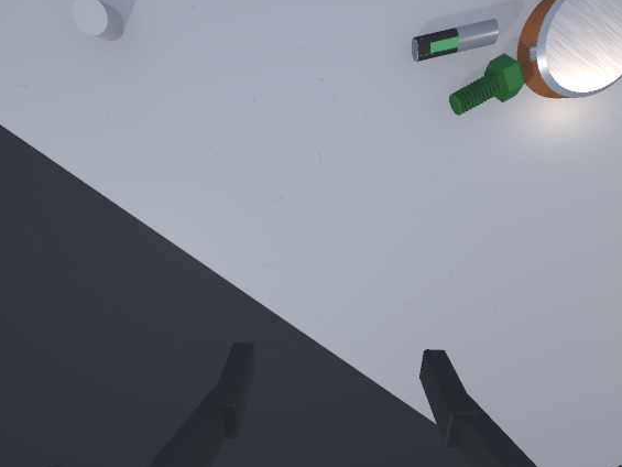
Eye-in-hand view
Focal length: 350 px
### Let me know how far beyond the battery near x=455, y=40 the point at x=0, y=424 sits along the viewing direction.
[A] 55.4 cm
[B] 107.9 cm
B

### Let me know how far beyond the cap near x=97, y=18 the point at x=413, y=155 sits along the viewing direction.
[A] 17.9 cm
[B] 6.4 cm
[C] 10.7 cm
[D] 29.7 cm
B

### I want to know how far the can near x=584, y=37 is from the camera.
[A] 47.8 cm
[B] 26.5 cm
B

